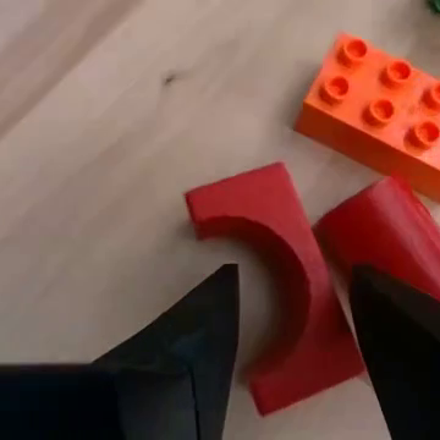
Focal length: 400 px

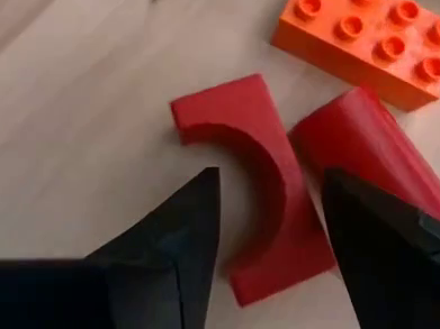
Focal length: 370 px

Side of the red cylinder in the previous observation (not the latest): right.
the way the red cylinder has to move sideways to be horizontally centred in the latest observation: left.
